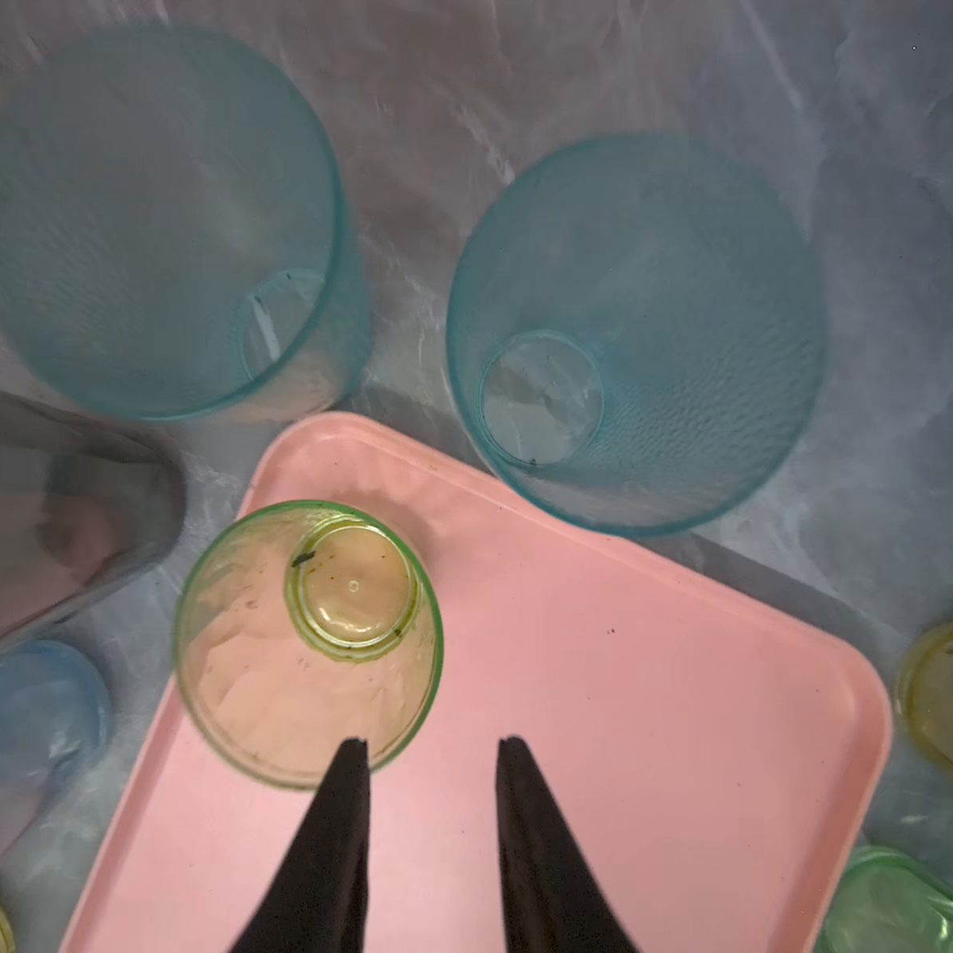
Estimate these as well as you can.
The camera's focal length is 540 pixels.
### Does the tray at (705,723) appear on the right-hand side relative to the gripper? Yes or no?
Yes

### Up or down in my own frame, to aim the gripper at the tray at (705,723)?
Down

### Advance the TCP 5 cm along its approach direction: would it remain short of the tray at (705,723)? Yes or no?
Yes

